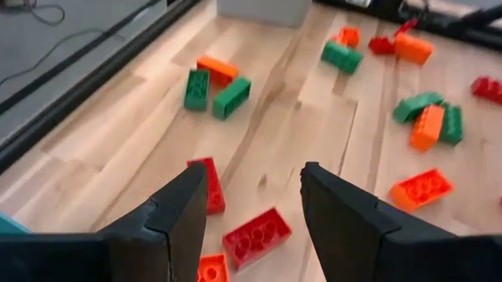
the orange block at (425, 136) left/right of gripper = right
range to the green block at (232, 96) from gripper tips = 29.5 cm
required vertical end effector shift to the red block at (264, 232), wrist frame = 14.8 cm down
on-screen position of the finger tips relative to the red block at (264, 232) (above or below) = above
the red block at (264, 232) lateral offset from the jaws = 2.6 cm right
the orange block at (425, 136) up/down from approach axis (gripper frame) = 9.2 cm down
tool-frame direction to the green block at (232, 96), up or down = down
